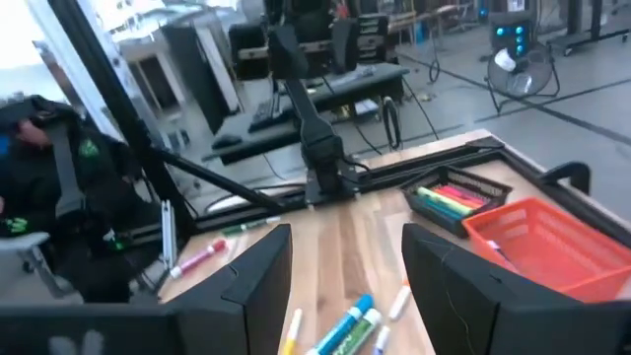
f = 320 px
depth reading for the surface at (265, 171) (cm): 116
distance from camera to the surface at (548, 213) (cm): 43
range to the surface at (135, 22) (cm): 393
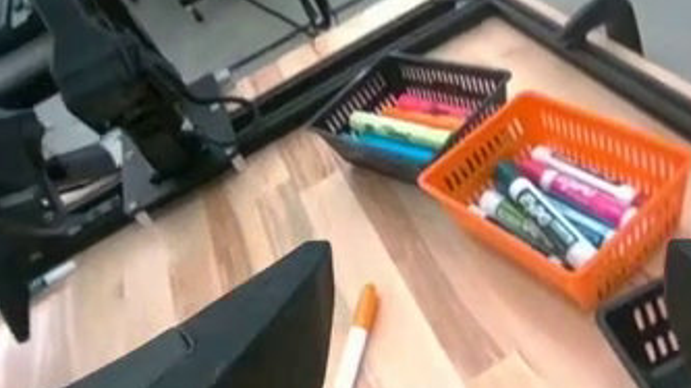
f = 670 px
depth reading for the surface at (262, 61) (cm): 291
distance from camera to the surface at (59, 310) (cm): 65
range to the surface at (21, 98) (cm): 103
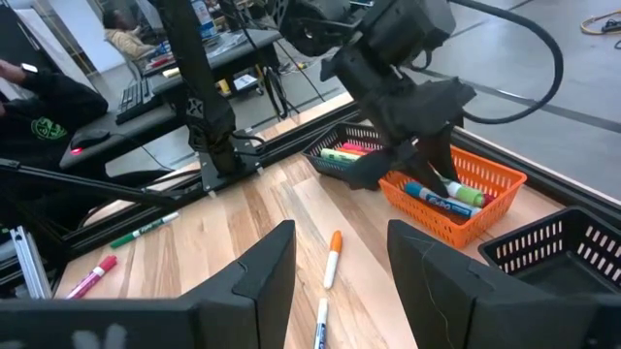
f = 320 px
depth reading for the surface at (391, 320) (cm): 33
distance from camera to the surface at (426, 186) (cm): 38
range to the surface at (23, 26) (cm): 324
